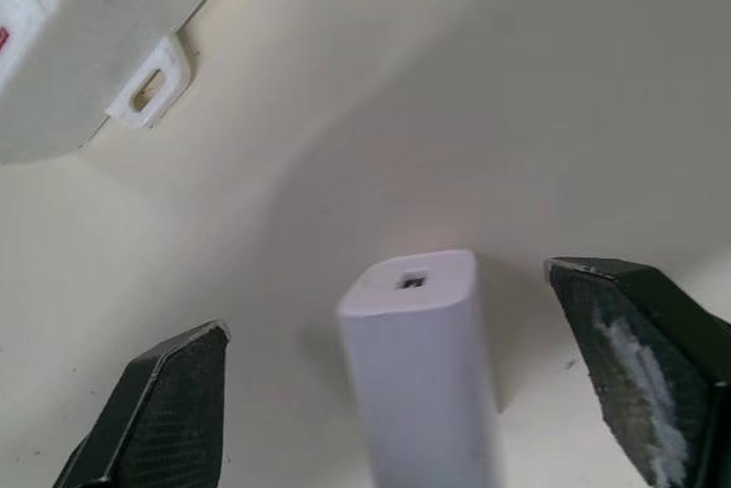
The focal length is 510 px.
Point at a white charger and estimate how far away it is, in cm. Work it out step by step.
Location: (411, 313)
Edge pixels: (358, 409), (492, 391)
Size in pixels = √((492 - 358)² + (409 - 391)²) = 135 px
True size ≈ 2.3 cm
Depth = focal length · true size / size in pixels = 510 · 2.3 / 135 = 8.7 cm
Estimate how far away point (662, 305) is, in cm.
7.0
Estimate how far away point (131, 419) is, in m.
0.069
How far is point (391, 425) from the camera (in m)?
0.089
